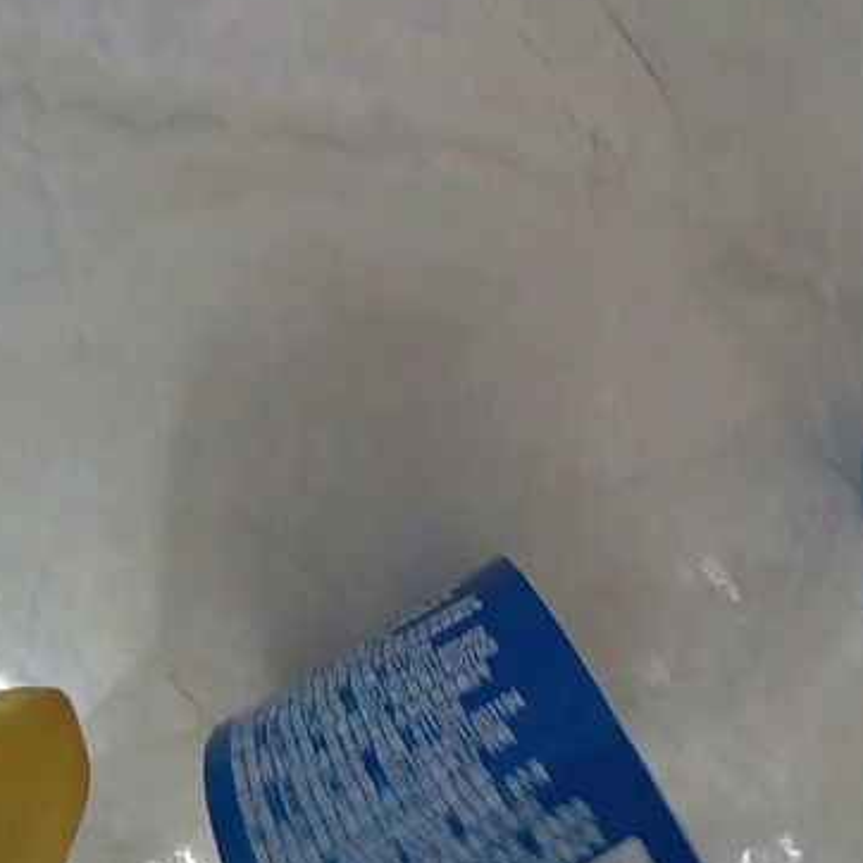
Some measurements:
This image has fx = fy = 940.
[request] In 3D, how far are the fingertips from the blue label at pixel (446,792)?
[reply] It measures 1 centimetre.
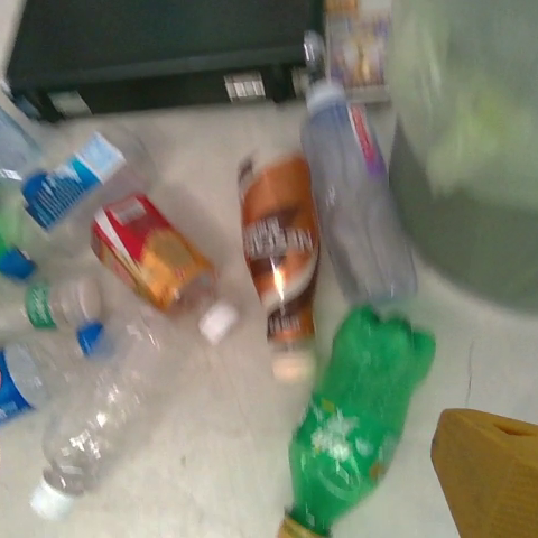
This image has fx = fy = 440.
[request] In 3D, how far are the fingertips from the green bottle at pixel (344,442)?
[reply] It measures 19 centimetres.
